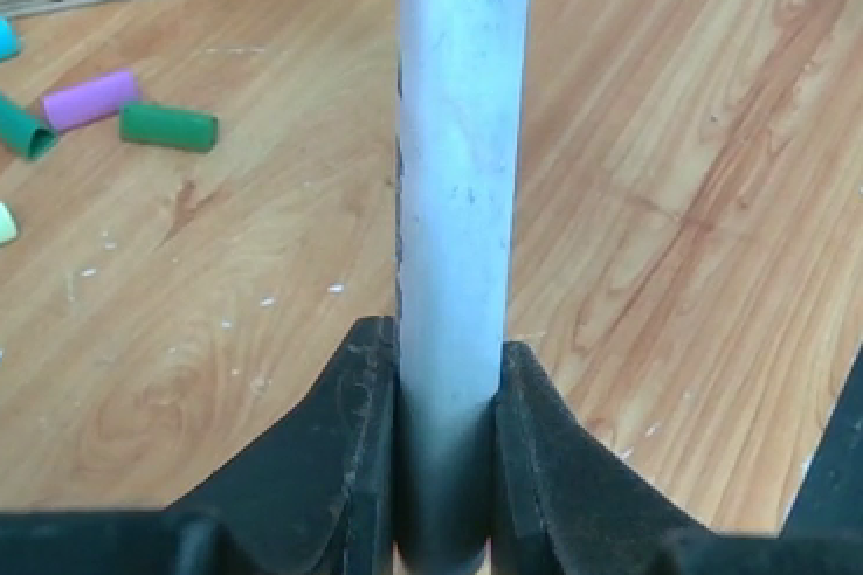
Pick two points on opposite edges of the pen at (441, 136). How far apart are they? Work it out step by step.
Physical size ≈ 1.1 cm
Endpoints: (398, 135), (518, 138)
Size in the image = √((518 − 398)² + (138 − 135)²) = 120 px
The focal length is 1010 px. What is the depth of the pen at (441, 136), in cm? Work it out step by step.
Depth = focal length × physical size / size in the image = 1010 × 1.1 / 120 = 9.3 cm
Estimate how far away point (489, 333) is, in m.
0.110
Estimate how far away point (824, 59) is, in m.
0.390
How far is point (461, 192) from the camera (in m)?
0.099
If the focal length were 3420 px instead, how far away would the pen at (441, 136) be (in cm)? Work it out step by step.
Depth = focal length × physical size / size in the image = 3420 × 1.1 / 120 = 31.4 cm
